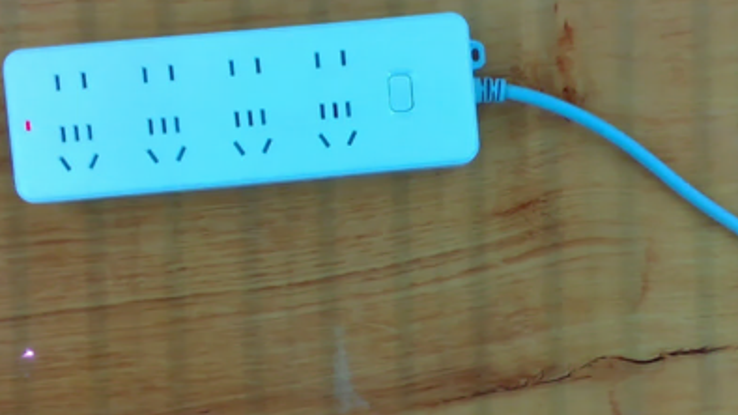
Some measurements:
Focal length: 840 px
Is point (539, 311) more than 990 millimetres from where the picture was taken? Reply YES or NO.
NO.
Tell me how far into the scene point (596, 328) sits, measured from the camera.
441 millimetres.
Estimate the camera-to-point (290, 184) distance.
444 millimetres.
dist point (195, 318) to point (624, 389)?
229 millimetres.
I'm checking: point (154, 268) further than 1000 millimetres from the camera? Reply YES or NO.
NO.
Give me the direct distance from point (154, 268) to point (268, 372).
81 millimetres.
